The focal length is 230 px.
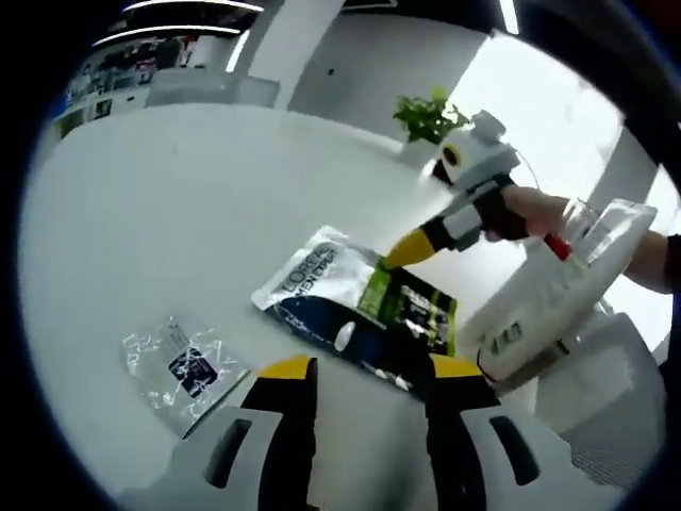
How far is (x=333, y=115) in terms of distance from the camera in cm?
234.1

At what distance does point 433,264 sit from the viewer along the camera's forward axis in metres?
0.28

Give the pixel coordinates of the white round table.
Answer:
[161, 201]

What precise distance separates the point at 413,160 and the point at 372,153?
0.793 feet

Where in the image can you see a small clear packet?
(183, 362)

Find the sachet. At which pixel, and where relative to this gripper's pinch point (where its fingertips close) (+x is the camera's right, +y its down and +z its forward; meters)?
(356, 312), offset (-0.002, -0.014, 0.036)

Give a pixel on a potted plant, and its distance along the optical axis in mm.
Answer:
(429, 119), 744 mm

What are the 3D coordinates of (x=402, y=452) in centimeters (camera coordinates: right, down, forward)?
(2.3, 10.9, 9.4)

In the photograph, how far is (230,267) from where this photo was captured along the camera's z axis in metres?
0.14

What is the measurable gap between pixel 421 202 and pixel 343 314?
0.38 meters

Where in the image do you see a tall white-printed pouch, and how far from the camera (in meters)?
[553, 303], 0.093 meters

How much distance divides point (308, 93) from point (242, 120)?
266.3 cm

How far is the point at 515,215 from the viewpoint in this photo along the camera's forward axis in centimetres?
18.3

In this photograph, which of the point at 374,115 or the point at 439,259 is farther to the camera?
the point at 374,115

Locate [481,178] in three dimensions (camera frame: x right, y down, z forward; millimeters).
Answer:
(116, -82, 188)

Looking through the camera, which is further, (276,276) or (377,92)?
(377,92)

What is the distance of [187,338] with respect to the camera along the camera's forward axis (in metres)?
0.09

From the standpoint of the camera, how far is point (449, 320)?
0.622ft

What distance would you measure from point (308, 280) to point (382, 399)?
0.10 metres

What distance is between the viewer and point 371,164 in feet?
1.79

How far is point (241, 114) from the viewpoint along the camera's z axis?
1.648ft

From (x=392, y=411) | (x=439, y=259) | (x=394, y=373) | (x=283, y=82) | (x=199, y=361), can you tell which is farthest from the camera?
(x=283, y=82)
